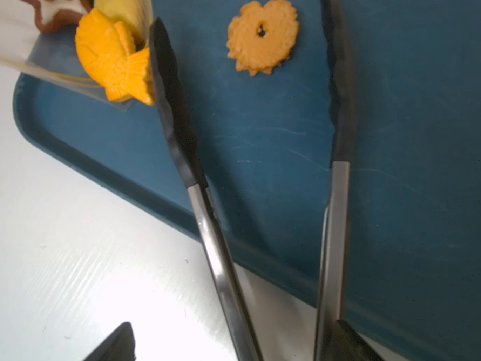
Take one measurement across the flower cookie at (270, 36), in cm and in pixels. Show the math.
True span ≈ 4.1 cm
Edges: (227, 41), (297, 34)
Apparent span = √((297 − 227)² + (41 − 34)²) = 70 px
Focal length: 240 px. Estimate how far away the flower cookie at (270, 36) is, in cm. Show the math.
Distance = focal length × true span ÷ apparent span = 240 × 4.1 ÷ 70 = 14.1 cm
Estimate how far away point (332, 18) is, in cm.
12.9
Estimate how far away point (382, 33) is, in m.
0.135
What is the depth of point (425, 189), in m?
0.123
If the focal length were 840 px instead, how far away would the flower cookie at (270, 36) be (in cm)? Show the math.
Distance = focal length × true span ÷ apparent span = 840 × 4.1 ÷ 70 = 49.2 cm
